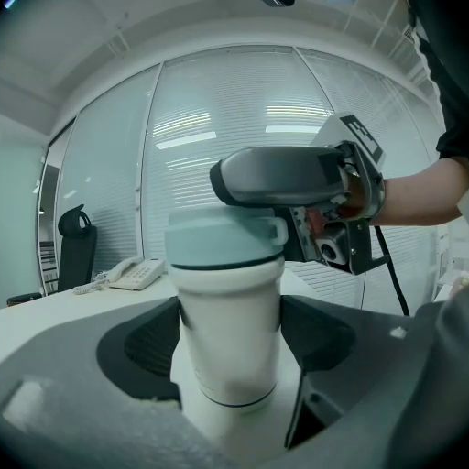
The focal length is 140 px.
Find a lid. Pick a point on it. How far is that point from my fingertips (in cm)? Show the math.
Where the fingertips would meet: pixel (238, 294), depth ≈ 11.0 cm
Lid: pixel (214, 236), depth ≈ 6.1 cm
Forward = object depth - fingertip depth = 6.1 - 11.0 = -4.9 cm
Right of the fingertips ≈ -1.4 cm
Down from the fingertips ≈ -5.1 cm
Straight-line distance = sqrt(forward^2 + right^2 + down^2) = sqrt((-4.9)^2 + (-1.4)^2 + (-5.1)^2) = 7.2 cm
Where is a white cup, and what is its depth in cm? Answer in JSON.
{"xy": [229, 307], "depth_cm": 6.4}
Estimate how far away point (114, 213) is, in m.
0.639
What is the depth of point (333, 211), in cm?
11.0
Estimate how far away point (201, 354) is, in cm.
7.5
